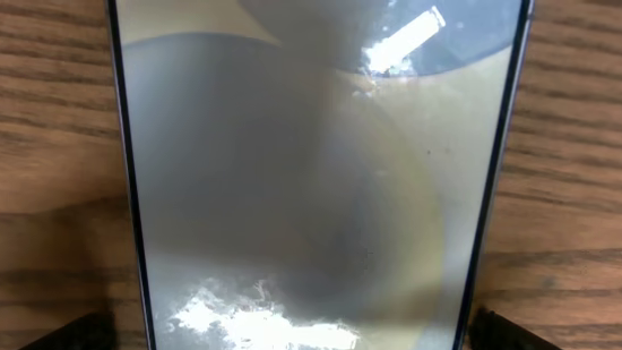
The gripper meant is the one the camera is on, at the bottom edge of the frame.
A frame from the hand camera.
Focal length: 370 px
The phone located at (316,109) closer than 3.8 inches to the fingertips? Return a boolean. True
